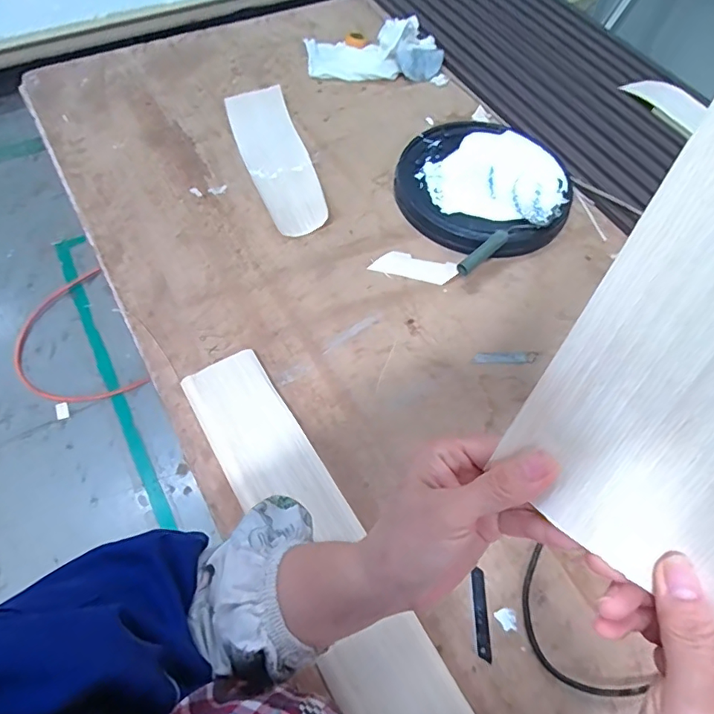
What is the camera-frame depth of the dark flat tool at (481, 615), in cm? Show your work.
Edge pixels: (476, 567), (484, 661)
Real size across the line of sight ≈ 11.1 cm
Size in pixels = sqrt((484 - 476)^2 + (661 - 567)^2) = 94 px
Focal length ≈ 500 px
Distance = focal length * real size / size in pixels = 500 * 11.1 / 94 = 59.0 cm
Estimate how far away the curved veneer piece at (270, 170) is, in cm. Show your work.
Edge pixels: (248, 92), (309, 234)
Real size across the line of sight ≈ 29.3 cm
Size in pixels = sqrt((309 - 248)^2 + (234 - 92)^2) = 155 px
Distance = focal length * real size / size in pixels = 500 * 29.3 / 155 = 94.5 cm
